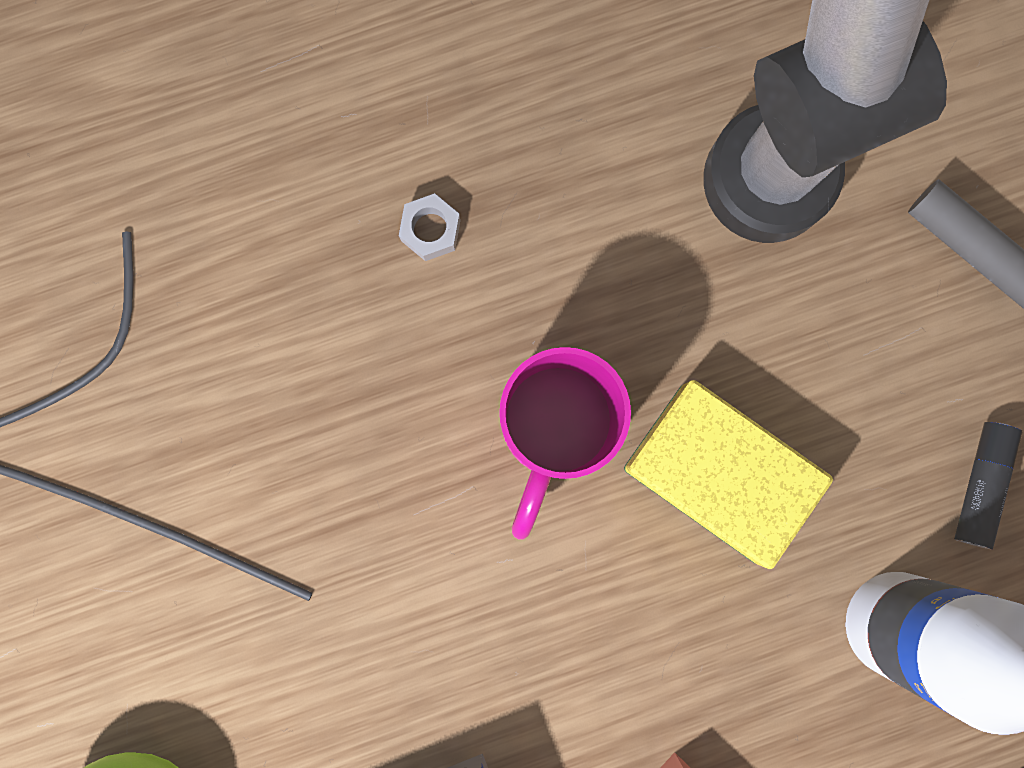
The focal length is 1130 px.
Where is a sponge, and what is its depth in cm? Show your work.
Location: (728, 474)
Edge pixels: (655, 423), (801, 525)
Apparent size = √((801 − 655)² + (525 − 423)²) = 178 px
Physical size ≈ 9.7 cm
Depth = focal length × physical size ÷ apparent size = 1130 × 9.7 ÷ 178 = 61.6 cm
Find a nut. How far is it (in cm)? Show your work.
Location: (421, 210)
Edge pixels: (400, 238), (459, 216)
Apparent size = √((459 − 400)² + (238 − 216)²) = 63 px
Physical size ≈ 3.6 cm
Depth = focal length × physical size ÷ apparent size = 1130 × 3.6 ÷ 63 = 64.6 cm
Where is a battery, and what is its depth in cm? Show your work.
Location: (988, 484)
Edge pixels: (973, 544), (1004, 423)
Apparent size = √((1004 − 973)² + (544 − 423)²) = 125 px
Physical size ≈ 7.1 cm
Depth = focal length × physical size ÷ apparent size = 1130 × 7.1 ÷ 125 = 64.2 cm
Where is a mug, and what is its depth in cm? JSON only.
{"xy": [561, 421], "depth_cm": 65.2}
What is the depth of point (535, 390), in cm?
65.3
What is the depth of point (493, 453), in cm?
65.5
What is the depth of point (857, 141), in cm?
48.9
